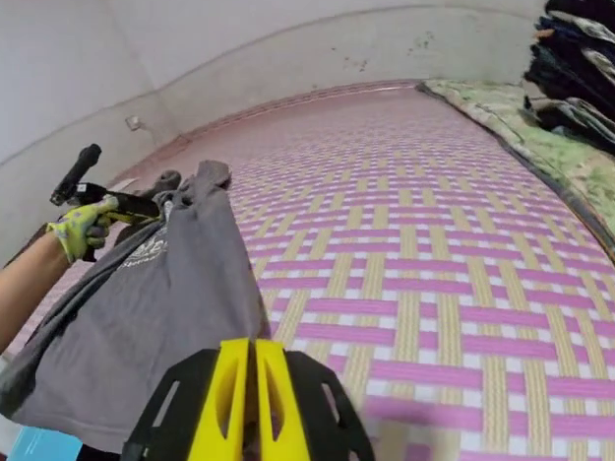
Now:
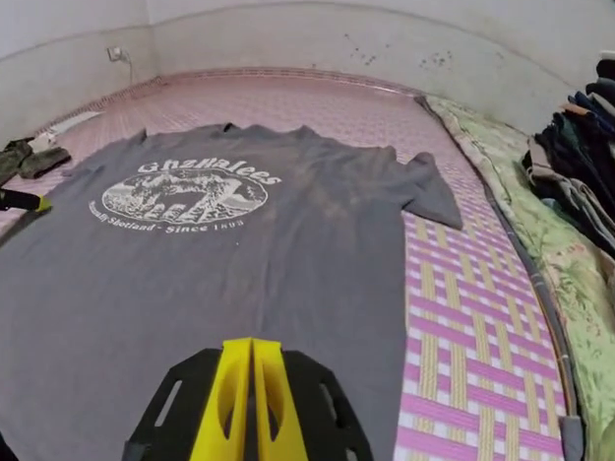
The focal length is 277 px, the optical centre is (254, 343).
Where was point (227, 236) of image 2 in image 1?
moved
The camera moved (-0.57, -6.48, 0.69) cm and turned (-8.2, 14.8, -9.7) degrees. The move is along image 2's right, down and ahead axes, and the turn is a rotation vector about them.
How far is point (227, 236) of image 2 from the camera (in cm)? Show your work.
Match in image 1: it moved, so can't triangulate
Depth by eye ≈ 27.4 cm
